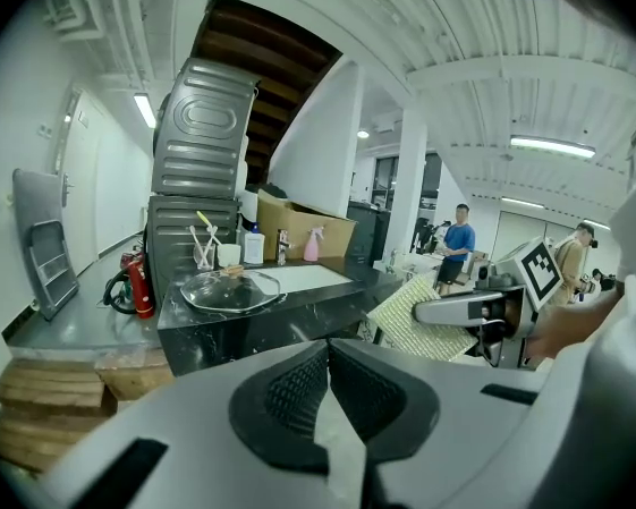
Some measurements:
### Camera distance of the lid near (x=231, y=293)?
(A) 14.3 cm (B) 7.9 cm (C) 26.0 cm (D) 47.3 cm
(D) 47.3 cm

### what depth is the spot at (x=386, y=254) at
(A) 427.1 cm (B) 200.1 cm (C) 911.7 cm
(B) 200.1 cm

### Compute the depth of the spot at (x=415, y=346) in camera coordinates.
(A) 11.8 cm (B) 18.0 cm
(B) 18.0 cm

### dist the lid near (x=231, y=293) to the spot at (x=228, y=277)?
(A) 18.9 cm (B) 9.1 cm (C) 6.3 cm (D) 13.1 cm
(D) 13.1 cm

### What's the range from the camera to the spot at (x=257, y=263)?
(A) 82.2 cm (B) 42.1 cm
(A) 82.2 cm

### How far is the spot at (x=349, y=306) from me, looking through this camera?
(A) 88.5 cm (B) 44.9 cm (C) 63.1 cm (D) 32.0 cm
(C) 63.1 cm

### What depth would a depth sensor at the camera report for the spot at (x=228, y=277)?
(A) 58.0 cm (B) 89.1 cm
(A) 58.0 cm

